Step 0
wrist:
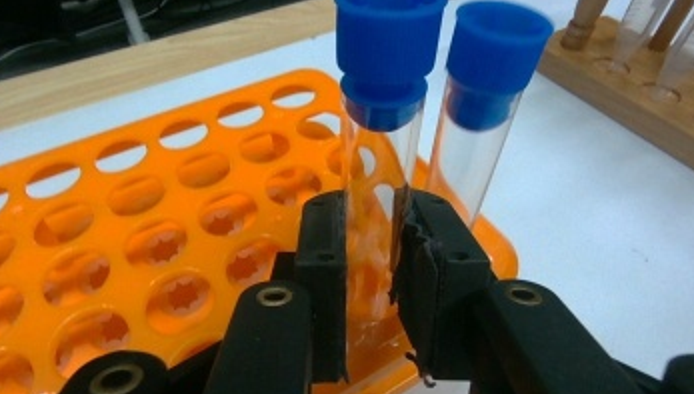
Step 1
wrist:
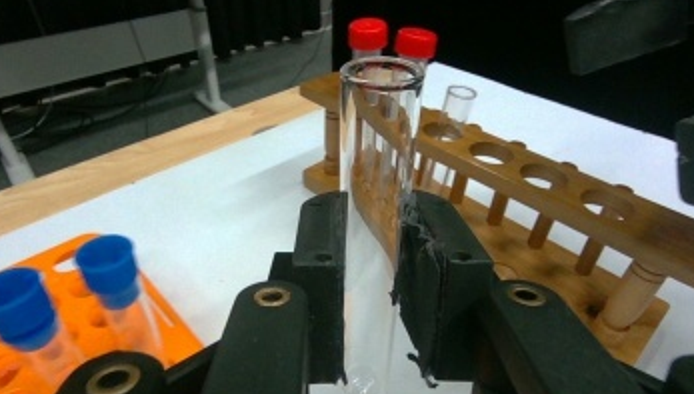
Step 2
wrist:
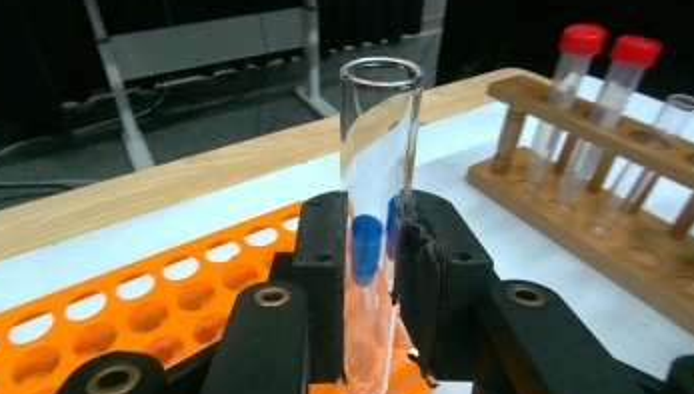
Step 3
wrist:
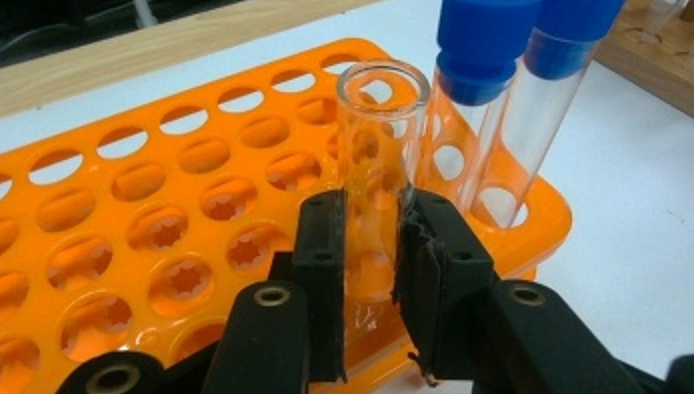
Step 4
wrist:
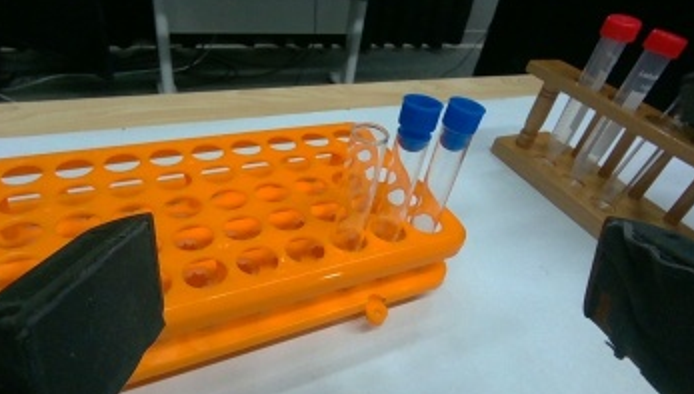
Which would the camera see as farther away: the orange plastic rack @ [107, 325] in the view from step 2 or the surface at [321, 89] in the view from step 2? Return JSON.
{"answer": "surface at [321, 89] in the view from step 2"}

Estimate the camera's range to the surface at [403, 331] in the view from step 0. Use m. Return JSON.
{"answer_m": 0.096}

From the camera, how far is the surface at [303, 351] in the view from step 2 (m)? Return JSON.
{"answer_m": 0.058}

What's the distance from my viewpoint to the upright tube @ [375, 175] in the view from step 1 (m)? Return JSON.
{"answer_m": 0.076}

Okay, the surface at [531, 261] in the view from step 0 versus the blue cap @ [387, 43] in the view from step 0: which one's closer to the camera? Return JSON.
{"answer": "blue cap @ [387, 43] in the view from step 0"}

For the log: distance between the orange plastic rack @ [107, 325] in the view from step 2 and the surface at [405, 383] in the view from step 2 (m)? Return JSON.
{"answer_m": 0.132}

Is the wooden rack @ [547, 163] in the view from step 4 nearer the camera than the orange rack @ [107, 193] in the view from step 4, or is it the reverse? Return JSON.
{"answer": "orange rack"}

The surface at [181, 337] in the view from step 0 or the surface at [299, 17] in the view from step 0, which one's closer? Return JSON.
{"answer": "surface at [181, 337] in the view from step 0"}

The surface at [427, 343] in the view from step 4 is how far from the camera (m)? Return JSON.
{"answer_m": 0.225}

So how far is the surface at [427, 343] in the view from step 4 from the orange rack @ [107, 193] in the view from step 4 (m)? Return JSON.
{"answer_m": 0.177}

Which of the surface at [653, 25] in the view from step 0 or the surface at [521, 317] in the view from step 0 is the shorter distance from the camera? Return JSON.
{"answer": "surface at [521, 317] in the view from step 0"}

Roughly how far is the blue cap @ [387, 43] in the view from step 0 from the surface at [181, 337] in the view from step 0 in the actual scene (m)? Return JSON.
{"answer_m": 0.087}

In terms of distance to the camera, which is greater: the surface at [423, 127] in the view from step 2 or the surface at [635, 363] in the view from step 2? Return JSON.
{"answer": "surface at [423, 127] in the view from step 2"}

